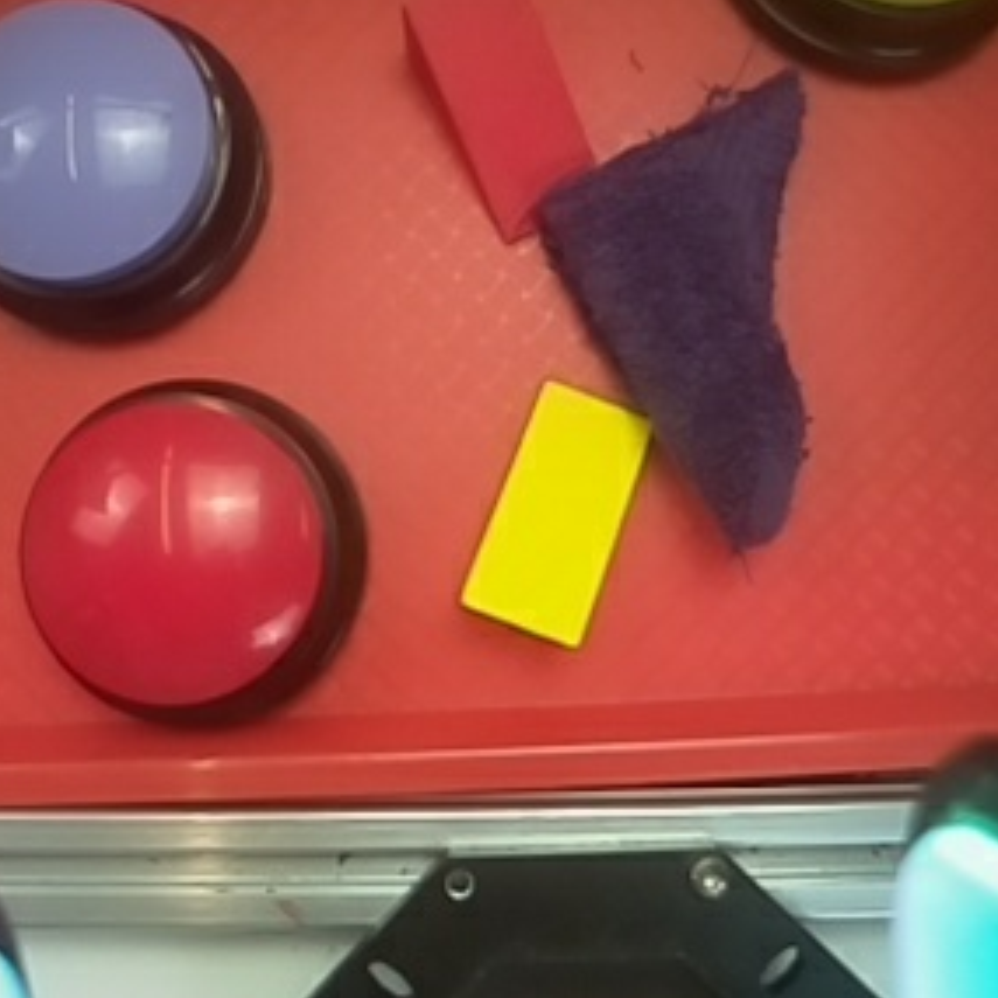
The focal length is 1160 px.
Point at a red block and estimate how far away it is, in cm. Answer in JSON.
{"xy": [495, 92], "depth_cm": 28.8}
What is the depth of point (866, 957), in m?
0.291
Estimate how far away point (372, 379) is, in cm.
30.0
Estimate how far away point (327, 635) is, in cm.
28.3
